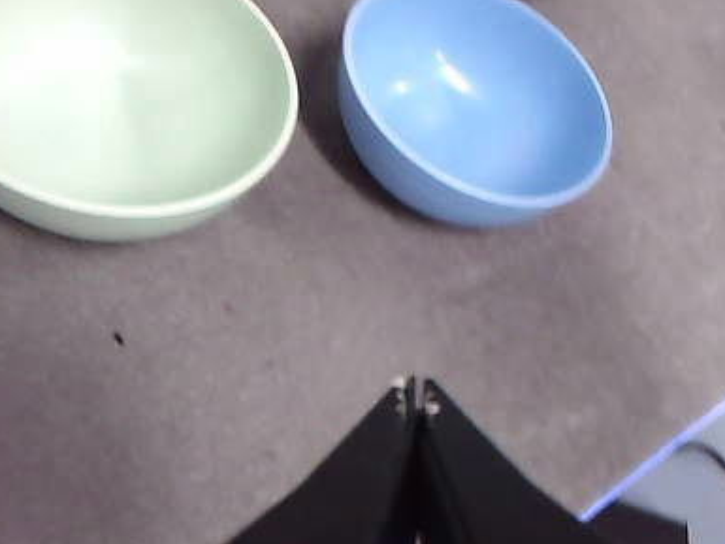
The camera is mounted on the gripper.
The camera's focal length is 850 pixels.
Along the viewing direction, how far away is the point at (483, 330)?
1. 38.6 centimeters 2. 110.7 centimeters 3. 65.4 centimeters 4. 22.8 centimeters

1

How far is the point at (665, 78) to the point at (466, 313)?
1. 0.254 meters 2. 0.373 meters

1

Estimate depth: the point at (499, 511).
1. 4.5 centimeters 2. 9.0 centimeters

2

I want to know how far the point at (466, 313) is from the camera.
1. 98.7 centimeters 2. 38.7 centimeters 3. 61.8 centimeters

2

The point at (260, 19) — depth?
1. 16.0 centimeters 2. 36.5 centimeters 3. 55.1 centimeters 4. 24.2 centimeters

2

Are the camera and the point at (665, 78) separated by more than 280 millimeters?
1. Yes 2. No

1

